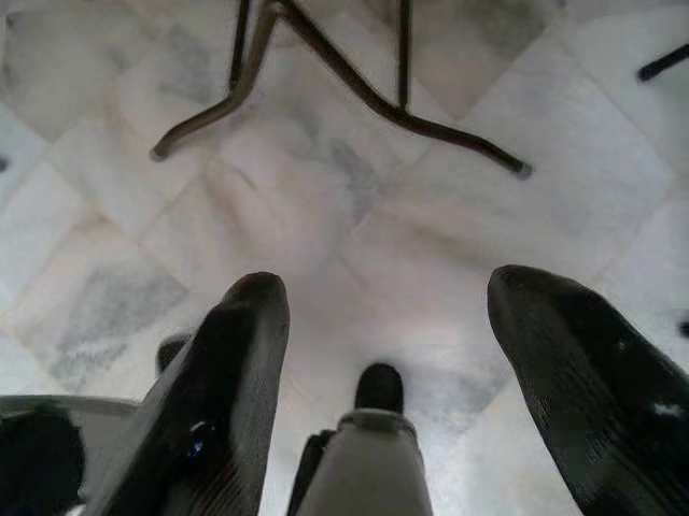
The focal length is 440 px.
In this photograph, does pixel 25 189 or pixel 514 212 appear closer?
pixel 514 212

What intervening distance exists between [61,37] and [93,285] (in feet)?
1.83

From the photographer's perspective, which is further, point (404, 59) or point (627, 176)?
point (627, 176)

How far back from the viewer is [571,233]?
0.66 meters

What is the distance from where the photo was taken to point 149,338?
0.69 metres

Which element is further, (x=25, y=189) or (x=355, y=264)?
(x=25, y=189)

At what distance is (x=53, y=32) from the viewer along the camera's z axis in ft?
2.95

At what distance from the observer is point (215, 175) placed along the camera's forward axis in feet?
2.43

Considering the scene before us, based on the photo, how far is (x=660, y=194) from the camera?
0.67 meters

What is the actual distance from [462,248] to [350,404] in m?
0.29

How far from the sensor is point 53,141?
2.703ft

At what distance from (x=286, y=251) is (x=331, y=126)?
22.6 cm

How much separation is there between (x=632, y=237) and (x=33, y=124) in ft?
3.56

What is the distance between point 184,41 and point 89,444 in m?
0.78

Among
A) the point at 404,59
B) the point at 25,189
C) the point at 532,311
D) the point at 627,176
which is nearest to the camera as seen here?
the point at 532,311

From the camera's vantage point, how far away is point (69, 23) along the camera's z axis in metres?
0.90

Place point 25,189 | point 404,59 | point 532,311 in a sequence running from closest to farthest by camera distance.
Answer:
point 532,311 < point 404,59 < point 25,189

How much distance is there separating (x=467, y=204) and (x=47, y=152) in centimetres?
77.5

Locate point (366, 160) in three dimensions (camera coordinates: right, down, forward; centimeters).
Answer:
(3.4, -15.4, 71.5)

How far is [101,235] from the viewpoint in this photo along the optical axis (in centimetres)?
74.1

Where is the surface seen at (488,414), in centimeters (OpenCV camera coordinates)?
(20.3, 22.8, 61.8)

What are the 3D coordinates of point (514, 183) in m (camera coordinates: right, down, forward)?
(0.265, -0.112, 0.683)

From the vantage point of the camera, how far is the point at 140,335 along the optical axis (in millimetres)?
693
